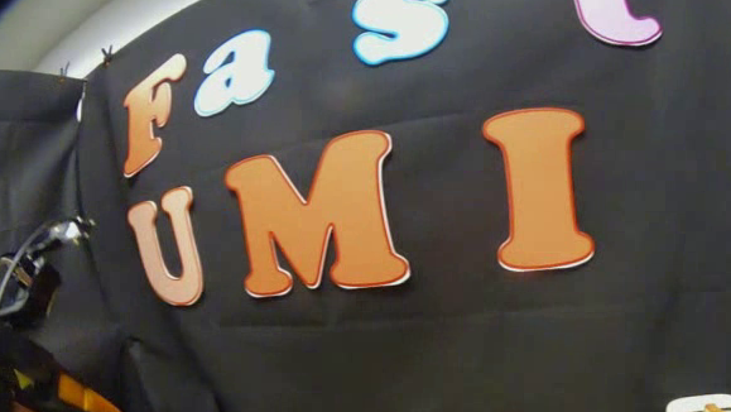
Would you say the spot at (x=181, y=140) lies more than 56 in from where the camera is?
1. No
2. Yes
1
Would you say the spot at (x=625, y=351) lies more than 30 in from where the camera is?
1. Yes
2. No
2
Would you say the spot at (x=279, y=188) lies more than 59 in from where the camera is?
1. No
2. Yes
1
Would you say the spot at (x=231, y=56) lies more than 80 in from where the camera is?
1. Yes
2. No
2
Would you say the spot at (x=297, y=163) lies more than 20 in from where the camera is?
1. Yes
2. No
1
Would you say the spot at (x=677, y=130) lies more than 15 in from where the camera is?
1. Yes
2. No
1
